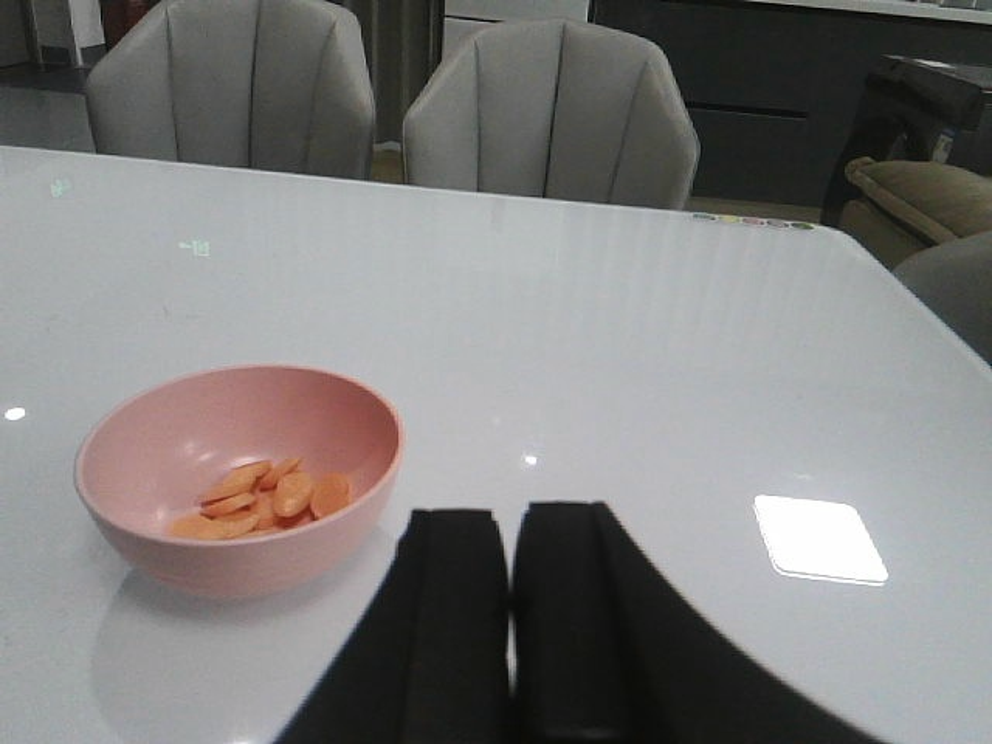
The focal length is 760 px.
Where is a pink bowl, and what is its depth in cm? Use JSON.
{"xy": [171, 442], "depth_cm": 37.3}
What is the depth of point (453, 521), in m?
0.112
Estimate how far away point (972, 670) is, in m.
0.332
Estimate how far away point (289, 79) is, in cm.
133.1
